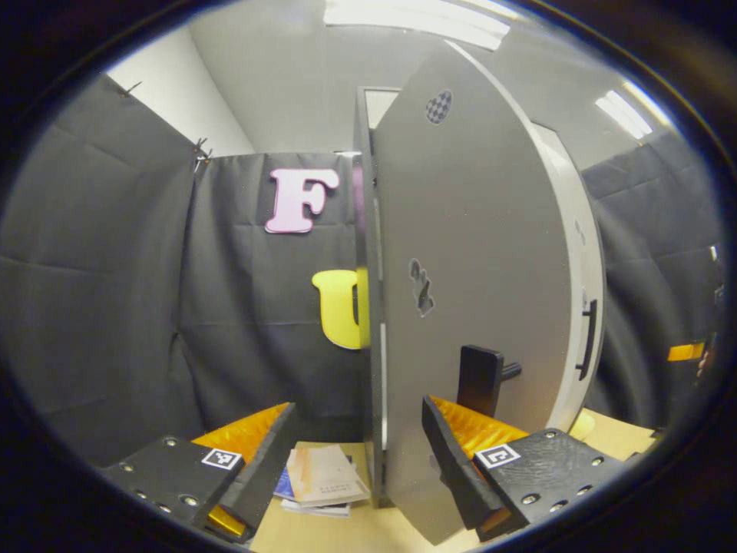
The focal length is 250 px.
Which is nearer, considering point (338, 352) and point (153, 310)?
point (153, 310)

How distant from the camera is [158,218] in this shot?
0.563 meters

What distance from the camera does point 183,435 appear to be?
43.8cm

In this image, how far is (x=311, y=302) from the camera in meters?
0.798

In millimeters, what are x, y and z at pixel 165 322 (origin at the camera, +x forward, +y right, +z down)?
(549, -618, 160)

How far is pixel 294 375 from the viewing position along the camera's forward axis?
72.5 cm

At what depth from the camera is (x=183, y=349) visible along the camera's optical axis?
23.92 inches

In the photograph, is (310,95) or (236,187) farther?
(310,95)

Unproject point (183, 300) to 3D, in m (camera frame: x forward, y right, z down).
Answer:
(0.652, -0.617, 0.091)

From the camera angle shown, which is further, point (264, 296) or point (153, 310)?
point (264, 296)

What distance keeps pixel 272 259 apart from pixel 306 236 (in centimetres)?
15.5

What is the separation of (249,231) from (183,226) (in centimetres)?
26.8

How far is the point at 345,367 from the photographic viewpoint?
777 mm

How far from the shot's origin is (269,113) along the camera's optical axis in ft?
4.651

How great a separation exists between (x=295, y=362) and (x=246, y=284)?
1.104ft

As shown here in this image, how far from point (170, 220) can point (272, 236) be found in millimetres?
394

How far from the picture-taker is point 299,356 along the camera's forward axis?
746 millimetres

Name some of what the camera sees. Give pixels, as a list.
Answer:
- slim black handle [590,337]
- dark handle [482,378]
